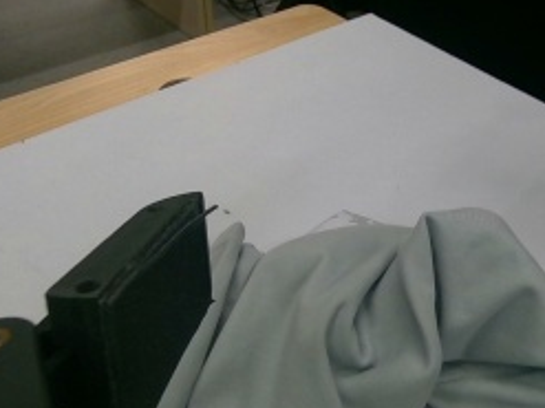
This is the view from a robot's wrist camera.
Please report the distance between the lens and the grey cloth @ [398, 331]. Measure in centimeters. 19.3cm
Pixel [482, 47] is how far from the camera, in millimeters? 969mm
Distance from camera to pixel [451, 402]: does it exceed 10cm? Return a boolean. true
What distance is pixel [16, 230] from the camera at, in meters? 0.332m
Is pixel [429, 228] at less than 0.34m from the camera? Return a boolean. true
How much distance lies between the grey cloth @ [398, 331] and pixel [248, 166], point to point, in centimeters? 21.2cm
